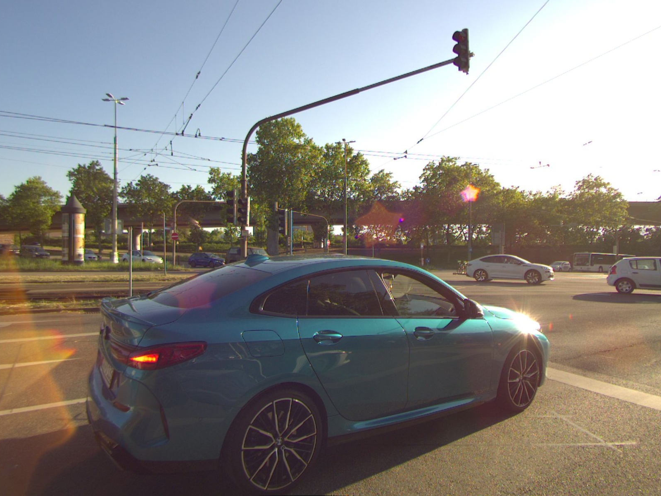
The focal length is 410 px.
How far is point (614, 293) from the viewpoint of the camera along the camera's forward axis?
15.9 meters

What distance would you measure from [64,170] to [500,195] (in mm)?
72971

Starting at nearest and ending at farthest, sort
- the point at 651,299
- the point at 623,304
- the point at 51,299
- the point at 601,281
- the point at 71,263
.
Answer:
the point at 51,299, the point at 623,304, the point at 651,299, the point at 601,281, the point at 71,263

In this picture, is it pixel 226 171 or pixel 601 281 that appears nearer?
pixel 601 281

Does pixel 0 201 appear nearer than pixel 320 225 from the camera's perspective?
No

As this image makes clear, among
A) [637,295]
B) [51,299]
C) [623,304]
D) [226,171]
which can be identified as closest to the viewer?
[51,299]

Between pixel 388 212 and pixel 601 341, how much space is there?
72.6 meters

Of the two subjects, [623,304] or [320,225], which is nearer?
[623,304]

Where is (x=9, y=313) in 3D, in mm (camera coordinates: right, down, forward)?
(-7107, 1391, 8600)

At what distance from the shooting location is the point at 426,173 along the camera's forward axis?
72.8 metres

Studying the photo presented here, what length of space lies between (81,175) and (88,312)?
6718cm

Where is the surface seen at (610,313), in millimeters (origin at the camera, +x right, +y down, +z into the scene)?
(7046, 1597, 10673)

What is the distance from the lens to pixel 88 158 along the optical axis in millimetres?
65913

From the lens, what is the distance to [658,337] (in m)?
7.72

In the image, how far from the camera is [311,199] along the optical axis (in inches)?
2194

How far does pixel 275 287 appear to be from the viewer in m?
2.71

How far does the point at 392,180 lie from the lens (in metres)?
78.4

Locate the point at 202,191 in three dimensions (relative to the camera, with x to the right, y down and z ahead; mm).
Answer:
(-19240, -8156, 59888)

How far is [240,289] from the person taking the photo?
8.50ft

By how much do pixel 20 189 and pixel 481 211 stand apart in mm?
81330

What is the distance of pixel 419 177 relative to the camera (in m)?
72.2

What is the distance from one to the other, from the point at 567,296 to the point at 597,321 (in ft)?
18.0

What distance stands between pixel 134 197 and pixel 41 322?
71.7 meters
